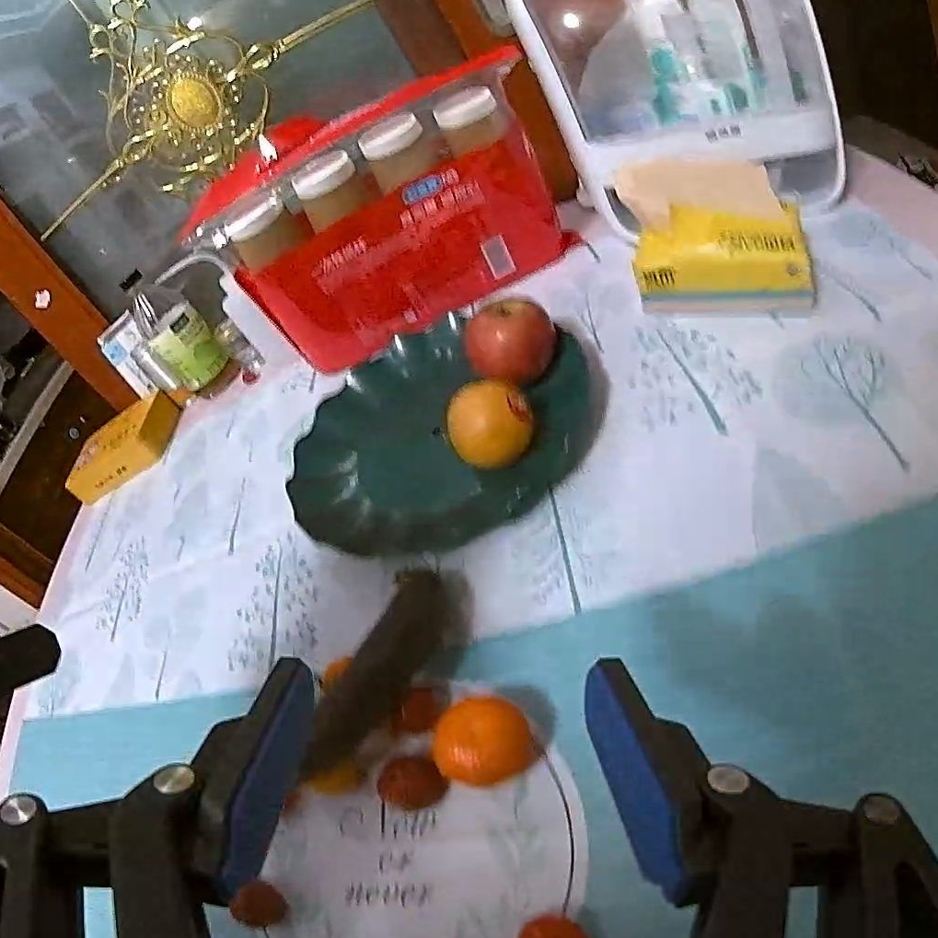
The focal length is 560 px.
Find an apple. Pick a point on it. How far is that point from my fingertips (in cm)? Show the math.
Where the fingertips would meet: pixel (452, 676), depth ≈ 12.9 cm
Apple: pixel (510, 342), depth ≈ 36.8 cm
Ahead = object depth - fingertip depth = 36.8 - 12.9 = 23.9 cm
Right of the fingertips ≈ 4.2 cm
Down from the fingertips ≈ -15.8 cm
Straight-line distance = √(ahead² + right² + down²) = √(23.9² + 4.2² + (-15.8)²) = 29.0 cm
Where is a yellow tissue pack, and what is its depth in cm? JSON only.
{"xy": [132, 442], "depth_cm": 62.6}
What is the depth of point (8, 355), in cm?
156.1
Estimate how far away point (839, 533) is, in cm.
24.2
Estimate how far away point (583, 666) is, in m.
0.271
